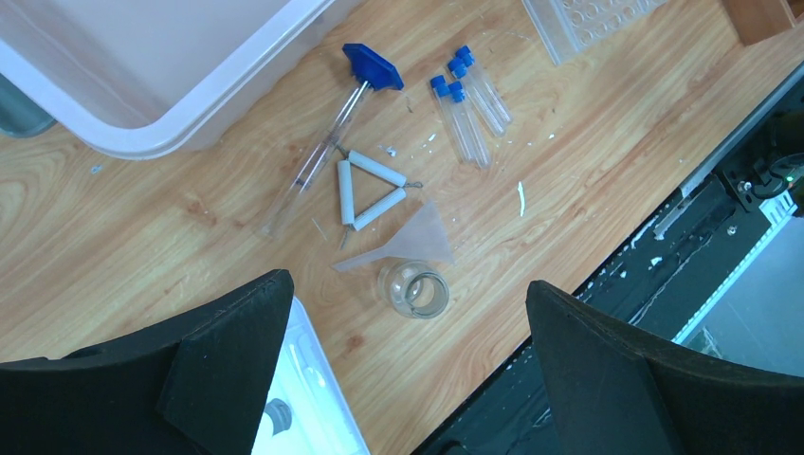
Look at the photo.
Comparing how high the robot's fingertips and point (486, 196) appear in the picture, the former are lower.
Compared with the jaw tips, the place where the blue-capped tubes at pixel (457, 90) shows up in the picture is higher.
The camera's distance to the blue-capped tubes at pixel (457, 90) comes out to 37.4 cm.
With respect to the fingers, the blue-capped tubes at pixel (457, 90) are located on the right.
